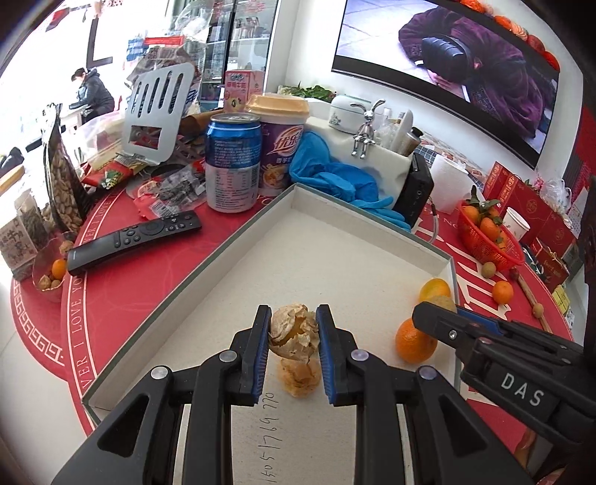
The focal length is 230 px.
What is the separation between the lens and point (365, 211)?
24.4cm

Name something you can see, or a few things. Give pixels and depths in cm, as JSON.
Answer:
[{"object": "papery husked ground cherry", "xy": [293, 330], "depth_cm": 9.7}, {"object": "orange", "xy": [414, 341], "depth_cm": 14.2}, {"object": "can", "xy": [233, 164], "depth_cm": 21.8}, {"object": "grey tray", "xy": [335, 239], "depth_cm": 25.4}]

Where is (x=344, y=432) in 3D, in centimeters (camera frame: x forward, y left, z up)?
(11.5, -3.4, -11.7)

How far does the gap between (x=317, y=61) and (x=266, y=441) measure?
7.126 ft

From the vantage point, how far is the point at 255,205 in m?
0.285

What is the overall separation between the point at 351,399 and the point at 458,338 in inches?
2.95

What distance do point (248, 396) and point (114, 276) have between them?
0.640 feet

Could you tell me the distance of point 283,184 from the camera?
0.300 metres

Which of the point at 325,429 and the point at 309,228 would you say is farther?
the point at 309,228

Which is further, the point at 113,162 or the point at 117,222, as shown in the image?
the point at 113,162

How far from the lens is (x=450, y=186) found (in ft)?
1.159

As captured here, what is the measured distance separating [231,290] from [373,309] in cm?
12.5

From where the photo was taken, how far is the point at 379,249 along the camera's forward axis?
0.255 metres

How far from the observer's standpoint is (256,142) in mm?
218

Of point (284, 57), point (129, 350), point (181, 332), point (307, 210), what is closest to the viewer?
point (129, 350)

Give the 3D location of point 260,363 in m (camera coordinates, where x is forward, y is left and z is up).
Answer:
(0.077, 0.012, -0.040)

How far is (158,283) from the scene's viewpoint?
0.180 m

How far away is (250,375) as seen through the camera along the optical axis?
6.9cm
